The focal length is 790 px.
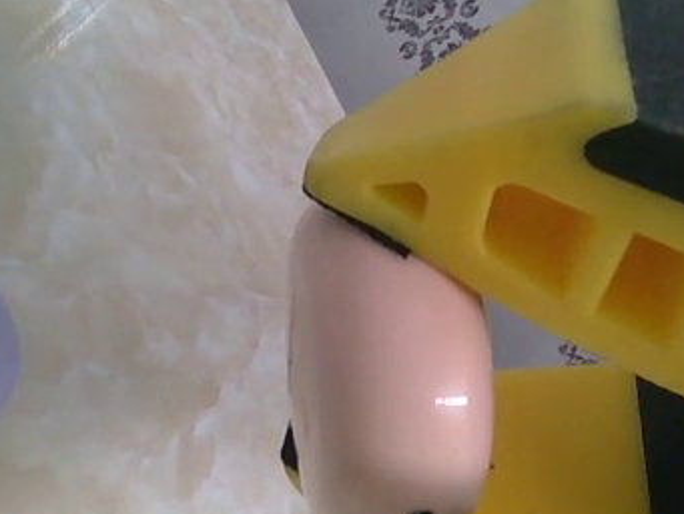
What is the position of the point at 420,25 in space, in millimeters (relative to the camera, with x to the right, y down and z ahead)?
(61, -181, 627)

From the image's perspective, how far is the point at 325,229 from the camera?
0.09 metres

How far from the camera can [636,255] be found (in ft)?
0.26

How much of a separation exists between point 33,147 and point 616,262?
9.20 inches

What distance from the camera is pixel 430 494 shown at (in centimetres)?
8.4

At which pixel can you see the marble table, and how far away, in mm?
(149, 408), 249 mm

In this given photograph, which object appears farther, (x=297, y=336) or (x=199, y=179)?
(x=199, y=179)

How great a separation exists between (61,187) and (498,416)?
7.35 inches

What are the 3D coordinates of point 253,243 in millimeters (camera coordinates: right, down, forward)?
(-40, -6, 359)

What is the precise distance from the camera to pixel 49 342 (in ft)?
0.75

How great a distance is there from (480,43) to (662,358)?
0.134 ft

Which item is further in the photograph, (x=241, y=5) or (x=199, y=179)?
(x=241, y=5)

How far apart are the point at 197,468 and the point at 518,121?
0.21m

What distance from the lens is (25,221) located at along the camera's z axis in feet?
0.80

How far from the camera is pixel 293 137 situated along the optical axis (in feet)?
1.51

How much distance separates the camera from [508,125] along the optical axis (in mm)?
72

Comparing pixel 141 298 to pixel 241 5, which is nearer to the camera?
pixel 141 298

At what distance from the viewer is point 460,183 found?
0.08 meters
